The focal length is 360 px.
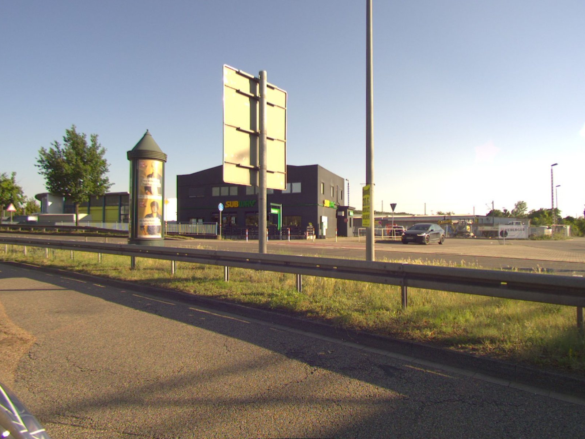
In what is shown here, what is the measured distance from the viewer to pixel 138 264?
11.3 metres

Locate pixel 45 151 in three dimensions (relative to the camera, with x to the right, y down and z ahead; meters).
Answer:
(-22.85, -6.09, 33.99)

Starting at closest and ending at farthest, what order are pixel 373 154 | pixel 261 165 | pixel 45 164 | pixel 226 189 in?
pixel 373 154 → pixel 261 165 → pixel 45 164 → pixel 226 189

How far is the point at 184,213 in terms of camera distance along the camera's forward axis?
1702 inches

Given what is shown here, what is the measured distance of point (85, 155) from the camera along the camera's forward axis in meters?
35.0

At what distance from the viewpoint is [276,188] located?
36.2 ft

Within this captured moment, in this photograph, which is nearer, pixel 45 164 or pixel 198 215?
pixel 45 164

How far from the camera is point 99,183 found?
35.7 meters

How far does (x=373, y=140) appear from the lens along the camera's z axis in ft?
27.0

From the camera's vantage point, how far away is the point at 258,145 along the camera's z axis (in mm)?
10445

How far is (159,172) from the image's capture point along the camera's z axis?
1669 cm

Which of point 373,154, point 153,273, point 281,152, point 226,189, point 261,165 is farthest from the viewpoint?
point 226,189

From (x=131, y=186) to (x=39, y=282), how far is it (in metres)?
7.57

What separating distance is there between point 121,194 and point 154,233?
40.3 meters

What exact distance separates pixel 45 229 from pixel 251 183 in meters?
35.3

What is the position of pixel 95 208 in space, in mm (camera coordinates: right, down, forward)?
(-29501, -1574, 55171)

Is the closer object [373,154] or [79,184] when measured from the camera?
[373,154]

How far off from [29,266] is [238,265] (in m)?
9.14

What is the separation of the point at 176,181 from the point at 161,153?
2840 cm

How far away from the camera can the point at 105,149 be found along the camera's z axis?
119ft

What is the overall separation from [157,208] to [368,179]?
1149cm

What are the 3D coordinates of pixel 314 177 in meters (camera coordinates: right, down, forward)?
(2.28, -4.14, 36.99)
